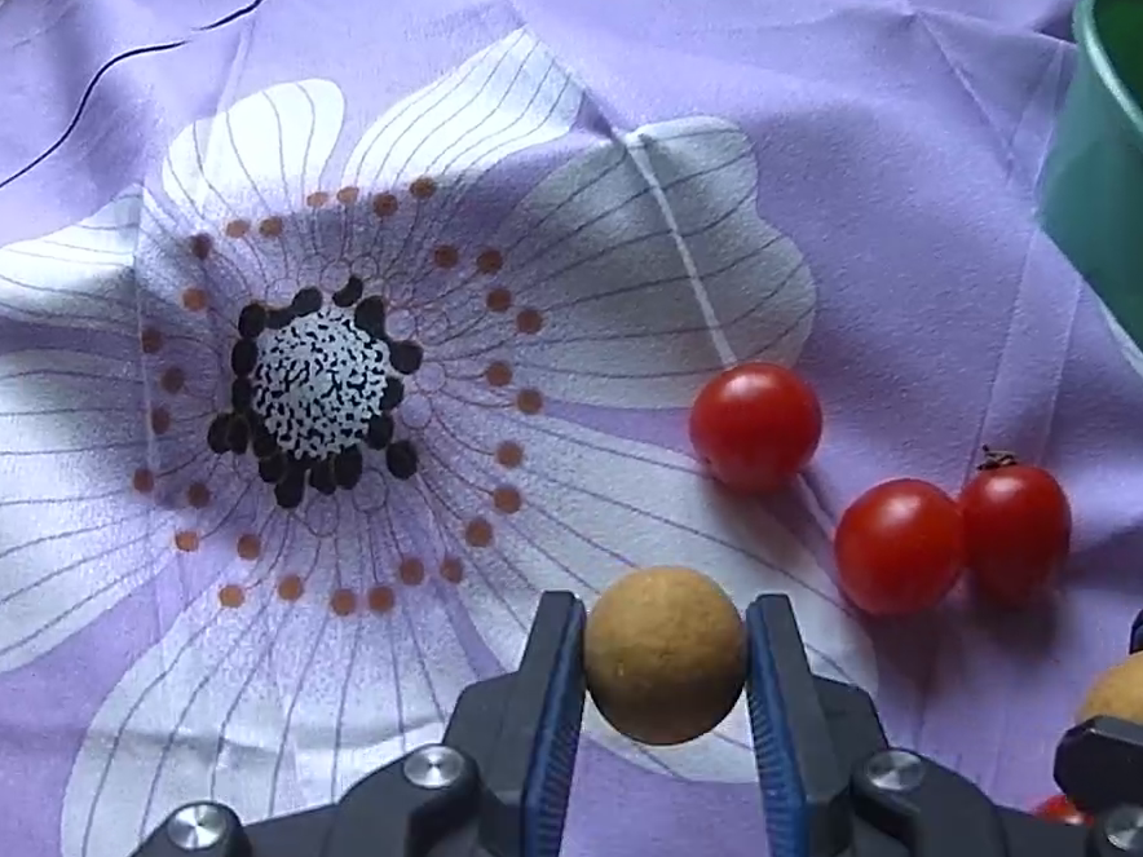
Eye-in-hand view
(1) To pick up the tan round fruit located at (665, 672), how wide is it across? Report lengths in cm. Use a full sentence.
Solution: The width across the tan round fruit located at (665, 672) works out to 2.4 centimetres.
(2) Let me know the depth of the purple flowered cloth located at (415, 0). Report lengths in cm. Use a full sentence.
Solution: The range from the camera to the purple flowered cloth located at (415, 0) is 26.1 centimetres.
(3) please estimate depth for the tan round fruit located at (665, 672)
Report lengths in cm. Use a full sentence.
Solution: The tan round fruit located at (665, 672) lies at roughly 10.6 centimetres from the camera.
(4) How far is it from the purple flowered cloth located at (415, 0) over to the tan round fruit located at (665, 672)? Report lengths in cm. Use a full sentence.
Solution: In the real scene, the purple flowered cloth located at (415, 0) and the tan round fruit located at (665, 672) are separated by 26.7 centimetres, point to point.
